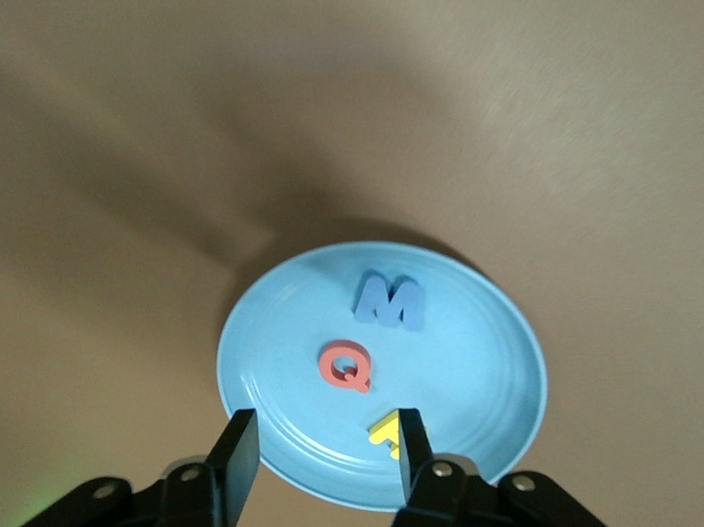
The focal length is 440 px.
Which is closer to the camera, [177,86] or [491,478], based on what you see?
[177,86]

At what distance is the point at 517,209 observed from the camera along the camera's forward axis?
0.766ft

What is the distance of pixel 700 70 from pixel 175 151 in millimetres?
263

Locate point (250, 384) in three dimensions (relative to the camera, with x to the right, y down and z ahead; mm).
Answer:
(-66, 80, 289)

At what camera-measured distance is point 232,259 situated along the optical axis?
0.880 ft

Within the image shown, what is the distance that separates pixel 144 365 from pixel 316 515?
178 mm

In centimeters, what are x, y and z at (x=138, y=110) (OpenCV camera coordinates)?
(-11.6, -8.4, 24.1)

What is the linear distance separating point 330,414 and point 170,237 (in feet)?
0.51

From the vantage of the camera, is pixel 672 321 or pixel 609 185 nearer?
pixel 609 185

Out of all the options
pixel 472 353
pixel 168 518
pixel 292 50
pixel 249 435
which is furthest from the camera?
pixel 472 353

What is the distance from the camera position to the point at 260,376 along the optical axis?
0.946ft

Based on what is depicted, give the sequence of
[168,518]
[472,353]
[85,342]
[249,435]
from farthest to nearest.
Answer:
[85,342], [472,353], [249,435], [168,518]

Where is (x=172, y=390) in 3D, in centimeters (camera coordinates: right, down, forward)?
(-12.9, 9.1, 31.6)

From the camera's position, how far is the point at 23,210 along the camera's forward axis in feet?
0.90

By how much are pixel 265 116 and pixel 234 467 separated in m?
0.17

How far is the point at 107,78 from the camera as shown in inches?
9.30

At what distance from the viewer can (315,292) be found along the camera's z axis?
0.26 meters

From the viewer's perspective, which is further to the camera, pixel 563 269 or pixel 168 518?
pixel 563 269

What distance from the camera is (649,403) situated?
26.8cm

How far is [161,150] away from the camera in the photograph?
0.25 meters

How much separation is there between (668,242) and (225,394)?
269mm

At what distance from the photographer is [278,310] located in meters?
0.27

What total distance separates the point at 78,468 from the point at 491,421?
1.095 ft
